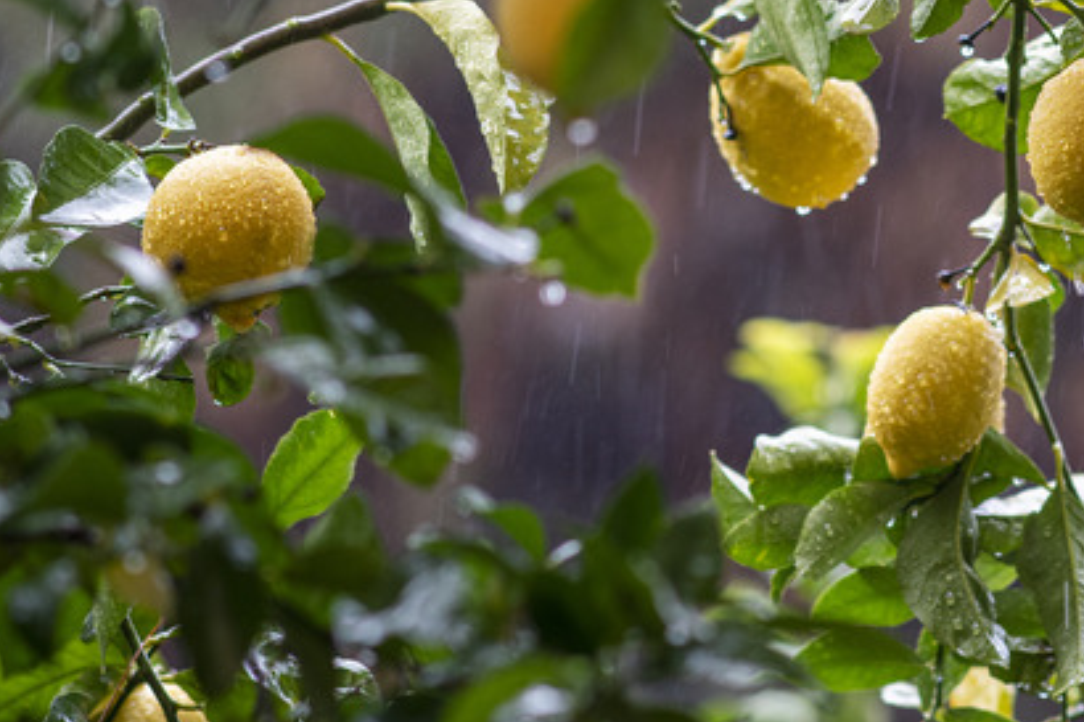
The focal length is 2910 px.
1. Judging by the image, how wide do you think the ripe lemon with water droplets located at [934, 390] is? In m, please.
0.07 m
